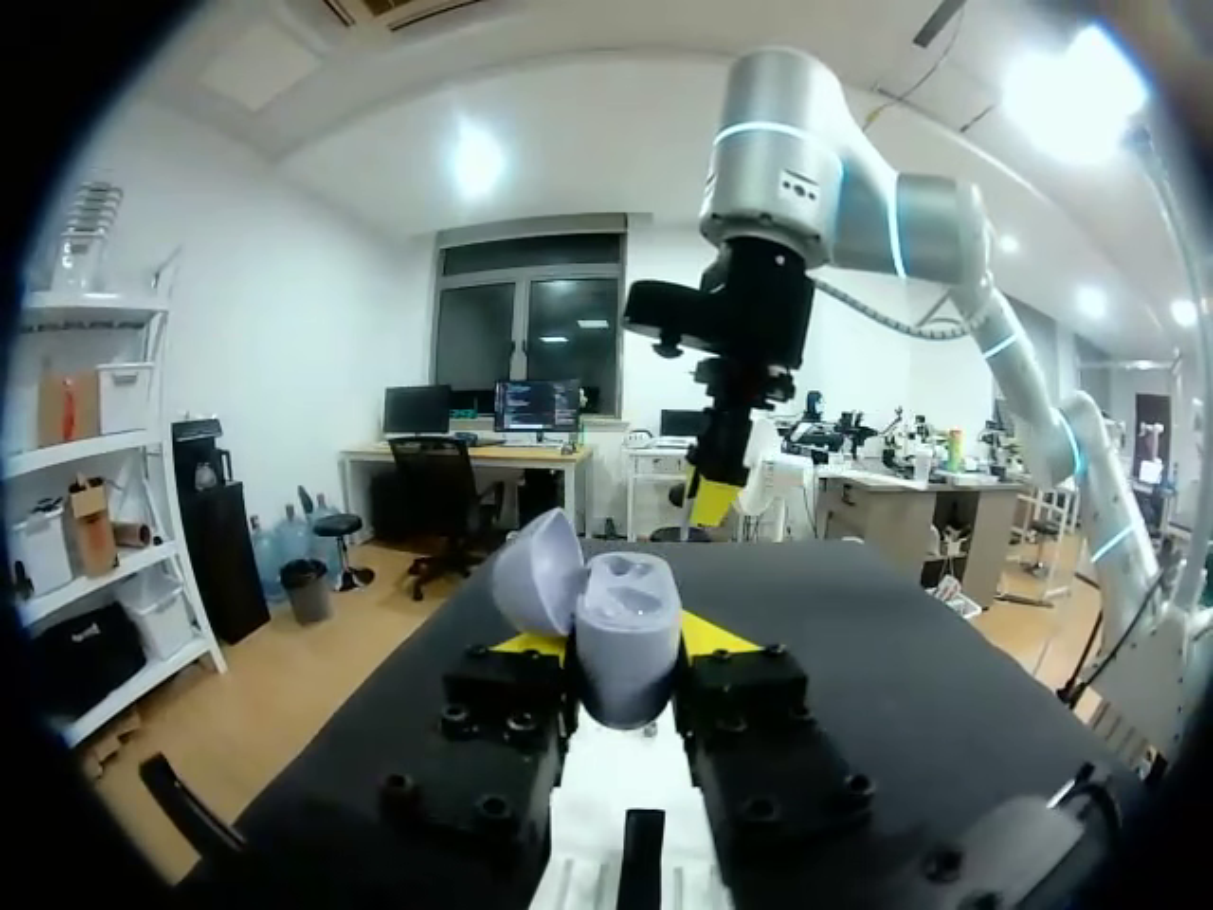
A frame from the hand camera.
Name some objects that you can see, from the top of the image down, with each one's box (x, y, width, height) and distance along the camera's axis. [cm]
- computer monitor: [495, 379, 85, 53]; 254.7 cm
- computer monitor: [383, 385, 68, 49]; 255.6 cm
- computer monitor: [660, 410, 47, 28]; 266.4 cm
- black office chair: [390, 436, 114, 165]; 183.4 cm
- wooden desk: [339, 442, 254, 100]; 217.4 cm
- black stool: [313, 514, 62, 78]; 176.0 cm
- gray trash bin: [281, 559, 51, 65]; 136.4 cm

